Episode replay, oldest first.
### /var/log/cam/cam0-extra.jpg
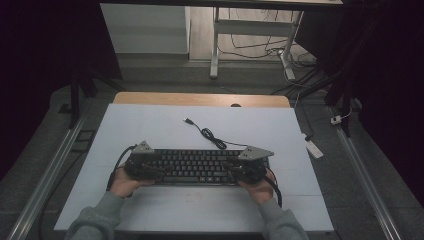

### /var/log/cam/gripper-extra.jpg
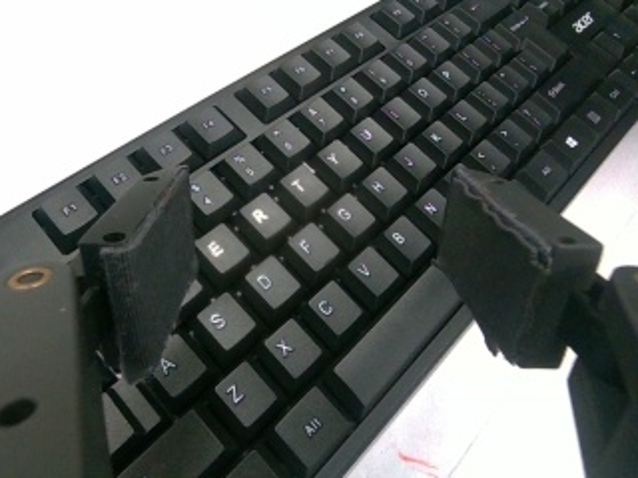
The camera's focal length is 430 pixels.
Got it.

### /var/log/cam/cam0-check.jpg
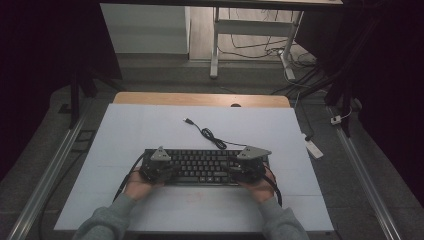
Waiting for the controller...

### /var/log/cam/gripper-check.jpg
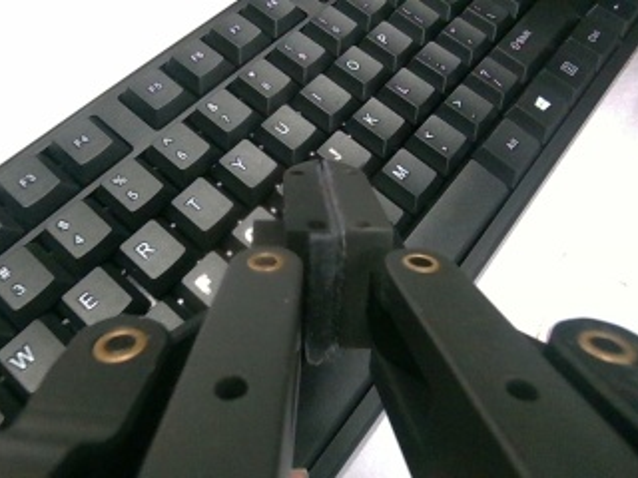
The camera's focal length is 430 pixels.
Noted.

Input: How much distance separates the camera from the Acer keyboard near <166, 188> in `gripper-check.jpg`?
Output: About 12.3 centimeters
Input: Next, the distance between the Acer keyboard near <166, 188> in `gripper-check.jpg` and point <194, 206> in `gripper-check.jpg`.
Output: About 1.0 centimeters
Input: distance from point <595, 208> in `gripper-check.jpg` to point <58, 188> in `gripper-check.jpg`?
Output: About 18.3 centimeters
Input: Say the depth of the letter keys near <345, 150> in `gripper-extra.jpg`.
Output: About 16.4 centimeters
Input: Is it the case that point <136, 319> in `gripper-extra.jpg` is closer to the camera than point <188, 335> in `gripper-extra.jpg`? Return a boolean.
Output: True
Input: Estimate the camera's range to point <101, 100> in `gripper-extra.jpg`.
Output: About 17.6 centimeters
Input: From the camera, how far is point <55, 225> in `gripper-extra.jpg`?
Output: About 12.8 centimeters
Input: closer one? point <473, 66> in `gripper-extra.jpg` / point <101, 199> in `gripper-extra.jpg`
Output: Point <101, 199> in `gripper-extra.jpg`
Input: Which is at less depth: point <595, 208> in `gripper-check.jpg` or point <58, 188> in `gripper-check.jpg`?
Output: Point <58, 188> in `gripper-check.jpg`
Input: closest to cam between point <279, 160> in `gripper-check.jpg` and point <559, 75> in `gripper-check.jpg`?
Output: Point <279, 160> in `gripper-check.jpg`
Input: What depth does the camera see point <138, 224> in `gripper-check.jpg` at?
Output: About 11.9 centimeters
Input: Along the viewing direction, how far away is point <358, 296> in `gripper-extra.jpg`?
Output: About 14.4 centimeters
